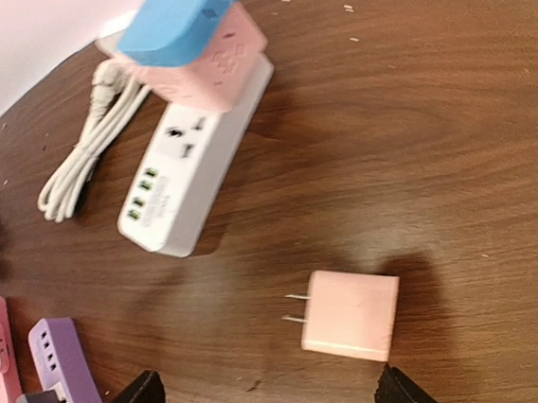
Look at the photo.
[request] Suppose the blue adapter at (175, 26) and the white power strip at (194, 168) were aligned directly in front of the lens, one behind the other. Which would be hidden, the white power strip at (194, 168) or the blue adapter at (175, 26)?
[reply] the white power strip
[request] Trimming one side off the image so that the blue adapter at (175, 26) is cut out, which side goes, the right or left?
[reply] left
[request] Which direction, left or right from the camera's perspective, does the pink plug at (350, 315) travel if someone pushes it directly toward the white power strip at (194, 168)?
[reply] left
[request] To bring the blue adapter at (175, 26) into the middle of the view after focusing on the pink plug at (350, 315), should I tell the operator to pan left or right?
[reply] left
[request] Someone who gets it right says the white power strip at (194, 168) is on which side of the gripper in the camera view, left or right?
[reply] left
